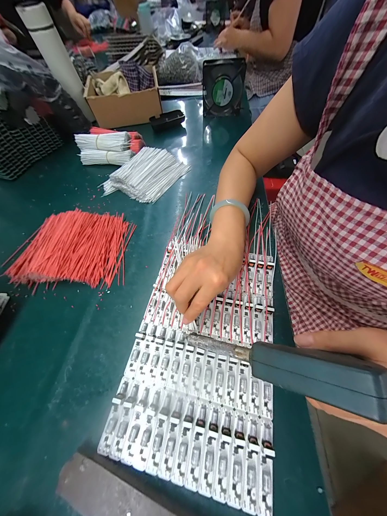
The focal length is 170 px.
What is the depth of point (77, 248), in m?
0.310
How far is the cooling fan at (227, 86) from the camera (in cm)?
50.0
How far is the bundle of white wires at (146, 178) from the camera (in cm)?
41.8
